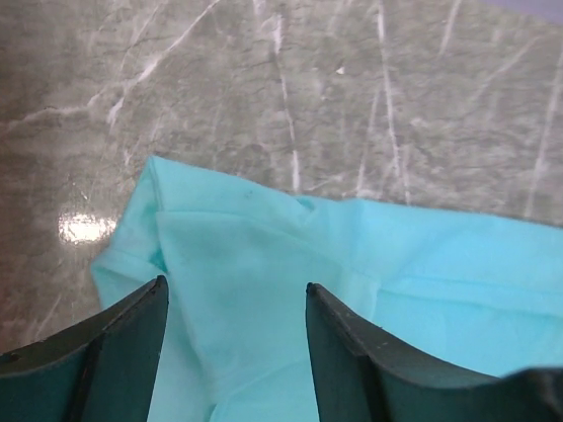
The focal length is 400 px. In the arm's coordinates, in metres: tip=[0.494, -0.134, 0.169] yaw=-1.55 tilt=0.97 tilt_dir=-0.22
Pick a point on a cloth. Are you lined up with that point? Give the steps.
Cloth: at (477, 288)
Where the gripper would land, going straight down: (180, 276)
Offset right in the picture: about 0.276 m
Offset up in the picture: about -0.012 m
Picture right, in the arm's axes = (cos(yaw), sin(yaw)) = (cos(-1.55), sin(-1.55)) = (0.021, -1.000)
Picture up, in the arm's axes = (-sin(yaw), cos(yaw)) = (1.000, 0.021)
Move = offset right * picture right + offset up * picture up = 0.276 * (0.021, -1.000) + (-0.012) * (1.000, 0.021) = (-0.006, -0.276) m
New position = tip + move = (0.494, -0.134) + (-0.006, -0.276) = (0.488, -0.410) m
Distance to move = sqrt((-0.006)^2 + (-0.276)^2) = 0.276 m
Lined up (within 0.02 m)? 0.276 >= 0.02, so no
